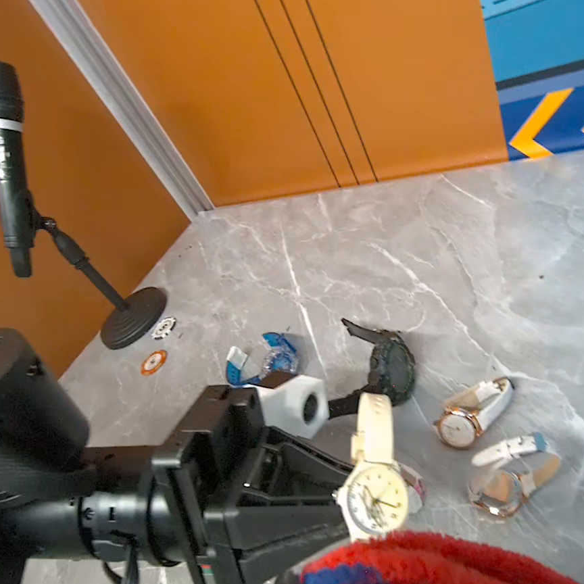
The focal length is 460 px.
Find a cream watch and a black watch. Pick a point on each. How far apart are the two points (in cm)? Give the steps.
Cream watch: pixel (470, 411), depth ≈ 34.4 cm
Black watch: pixel (389, 360), depth ≈ 37.4 cm
Offset in the image plane ≈ 6.8 cm
Depth offset = 37.4 - 34.4 = 3.0 cm
Total distance = √(offset in the image plane² + depth offset²) = √(6.8² + 3.0²) = 7.4 cm
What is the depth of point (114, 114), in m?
0.80
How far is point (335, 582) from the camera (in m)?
0.08
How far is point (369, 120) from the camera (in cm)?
64.5
